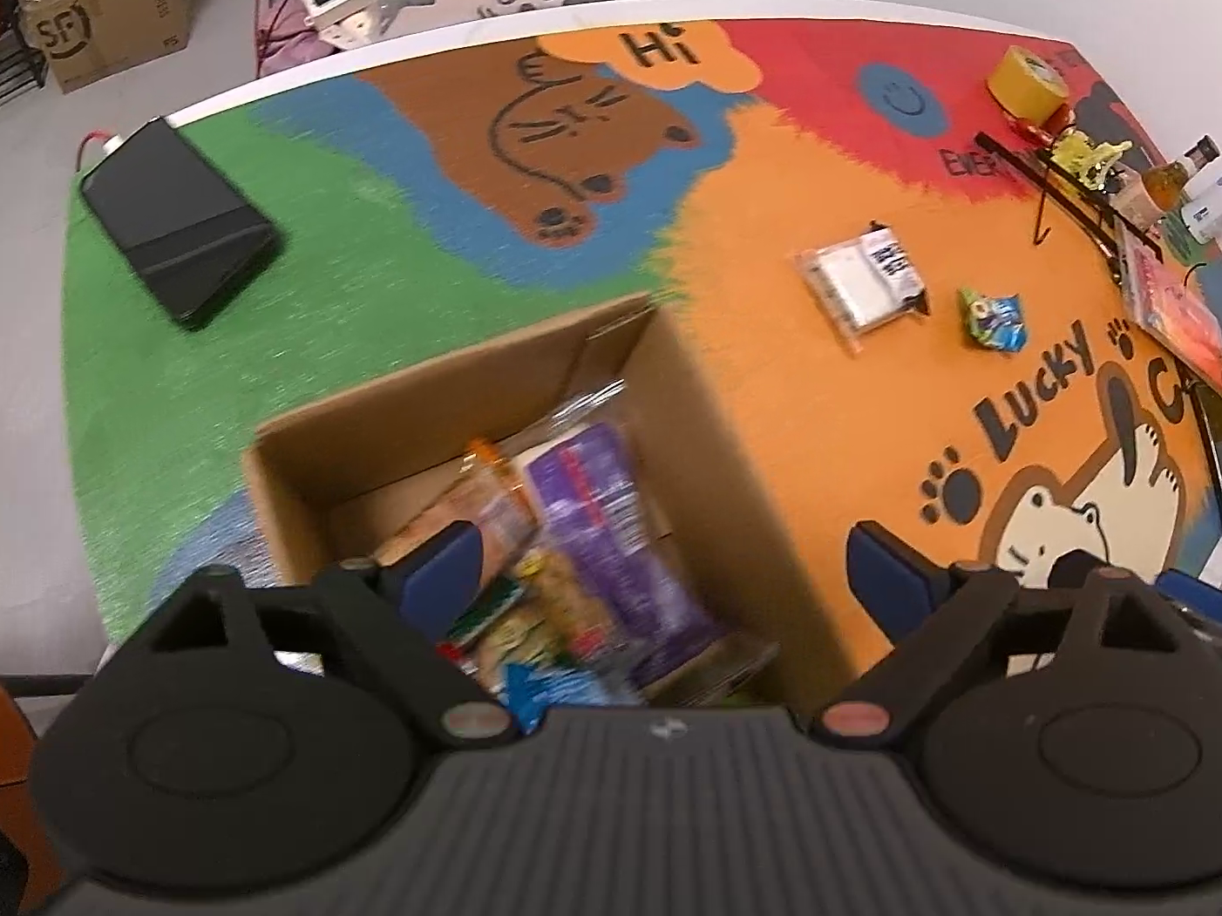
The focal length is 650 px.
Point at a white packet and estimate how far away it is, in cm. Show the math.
Pixel: (861, 281)
Edge pixels: (843, 241), (886, 323)
Apparent size = √((886 - 843)² + (323 - 241)²) = 93 px
Physical size ≈ 5.5 cm
Depth = focal length × physical size / apparent size = 650 × 5.5 / 93 = 38.4 cm
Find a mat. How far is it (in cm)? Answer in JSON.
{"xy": [760, 315], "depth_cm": 35.9}
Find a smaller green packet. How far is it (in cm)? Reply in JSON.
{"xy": [991, 318], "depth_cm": 38.3}
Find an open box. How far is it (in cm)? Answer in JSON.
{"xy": [691, 438], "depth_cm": 23.8}
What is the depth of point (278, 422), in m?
0.17
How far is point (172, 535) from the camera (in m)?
0.23
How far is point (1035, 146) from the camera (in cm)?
53.9
